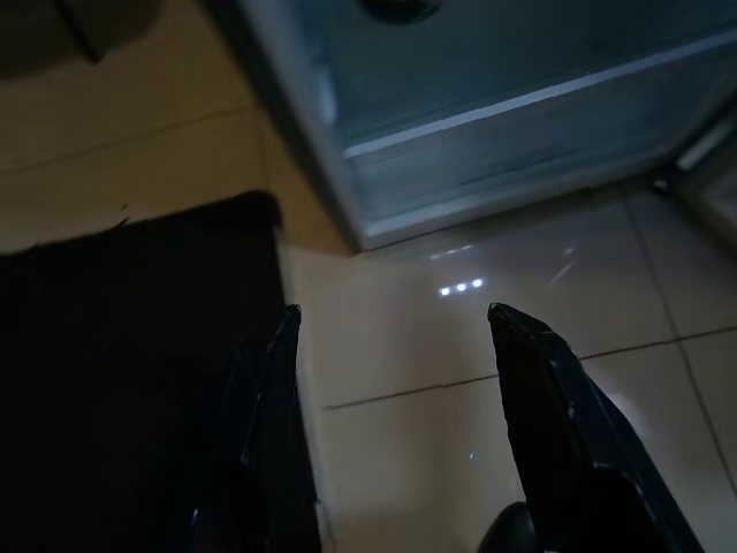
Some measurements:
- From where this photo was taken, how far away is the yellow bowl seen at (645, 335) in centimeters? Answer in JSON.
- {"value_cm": null}
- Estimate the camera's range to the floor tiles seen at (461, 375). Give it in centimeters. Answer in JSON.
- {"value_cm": 71.7}
